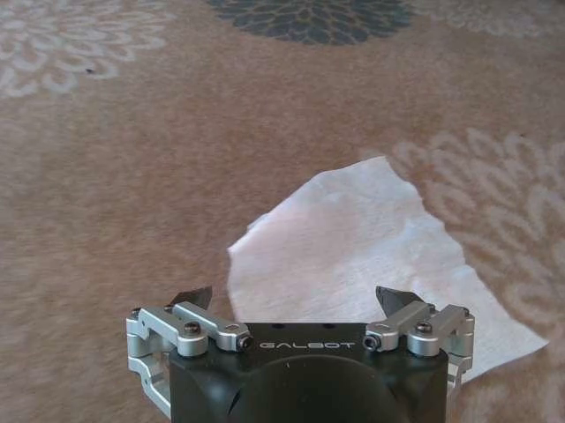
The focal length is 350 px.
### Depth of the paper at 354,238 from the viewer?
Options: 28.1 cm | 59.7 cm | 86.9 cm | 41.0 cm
28.1 cm

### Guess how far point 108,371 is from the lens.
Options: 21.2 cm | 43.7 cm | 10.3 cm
21.2 cm

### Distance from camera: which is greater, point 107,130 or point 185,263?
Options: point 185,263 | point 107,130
point 107,130

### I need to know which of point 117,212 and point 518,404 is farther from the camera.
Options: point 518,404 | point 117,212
point 117,212

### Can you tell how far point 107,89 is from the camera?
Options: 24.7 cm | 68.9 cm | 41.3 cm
41.3 cm

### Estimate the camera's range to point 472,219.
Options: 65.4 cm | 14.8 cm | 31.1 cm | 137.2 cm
31.1 cm

